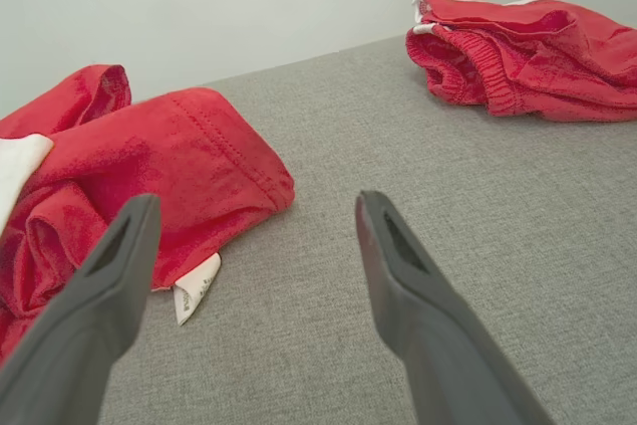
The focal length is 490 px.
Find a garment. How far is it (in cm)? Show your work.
Pixel: (536, 57)
Opposite edges: (569, 120), (580, 6)
Size in pixels = sqrt((580 - 569)^2 + (120 - 6)^2) = 115 px
Physical size: about 6.4 cm
Distance = focal length * physical size / size in pixels = 490 * 6.4 / 115 = 27.3 cm
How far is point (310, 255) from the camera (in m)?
0.242
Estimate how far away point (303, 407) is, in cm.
18.6
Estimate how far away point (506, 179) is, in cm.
26.2
